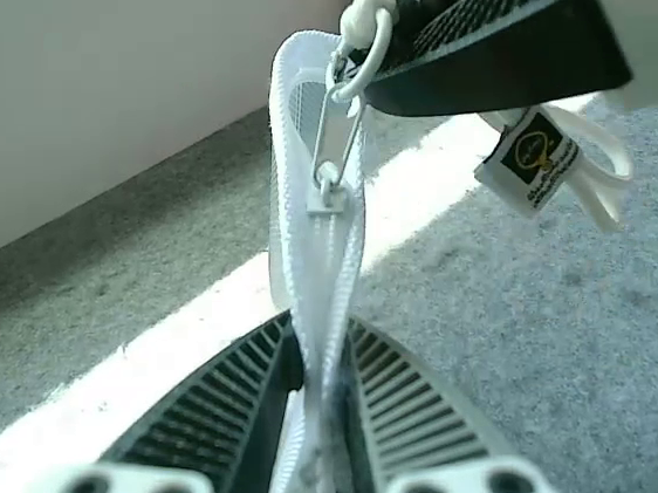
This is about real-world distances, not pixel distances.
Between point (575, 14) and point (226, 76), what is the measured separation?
52.8 cm

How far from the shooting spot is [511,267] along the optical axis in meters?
0.364

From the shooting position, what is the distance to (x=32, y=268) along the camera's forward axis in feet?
1.468

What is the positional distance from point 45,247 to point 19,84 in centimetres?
13.9

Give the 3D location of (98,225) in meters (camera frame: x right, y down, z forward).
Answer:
(-0.209, -0.019, 0.479)

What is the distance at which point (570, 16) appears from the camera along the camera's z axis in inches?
3.31

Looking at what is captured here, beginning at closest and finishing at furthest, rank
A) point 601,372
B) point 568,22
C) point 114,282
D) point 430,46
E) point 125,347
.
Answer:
point 568,22
point 430,46
point 601,372
point 125,347
point 114,282

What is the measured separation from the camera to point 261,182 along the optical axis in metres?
0.492

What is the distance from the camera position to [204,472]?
86 mm

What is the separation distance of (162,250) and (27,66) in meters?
0.191

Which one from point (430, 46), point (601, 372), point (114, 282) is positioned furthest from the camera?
point (114, 282)

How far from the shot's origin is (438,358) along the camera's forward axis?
1.047 ft

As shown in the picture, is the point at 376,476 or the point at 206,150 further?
the point at 206,150

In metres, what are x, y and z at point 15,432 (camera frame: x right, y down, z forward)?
(-0.193, 0.115, 0.327)

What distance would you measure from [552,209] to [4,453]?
1.318 ft

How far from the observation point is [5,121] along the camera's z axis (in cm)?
44.4

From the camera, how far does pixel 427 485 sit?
8.0cm

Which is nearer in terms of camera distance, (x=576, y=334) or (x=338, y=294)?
(x=338, y=294)

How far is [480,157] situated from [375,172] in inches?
3.65

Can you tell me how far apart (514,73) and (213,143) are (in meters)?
0.493

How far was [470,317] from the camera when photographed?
33.8 cm

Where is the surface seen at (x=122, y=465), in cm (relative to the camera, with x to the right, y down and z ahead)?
(-3.2, 3.4, 8.3)
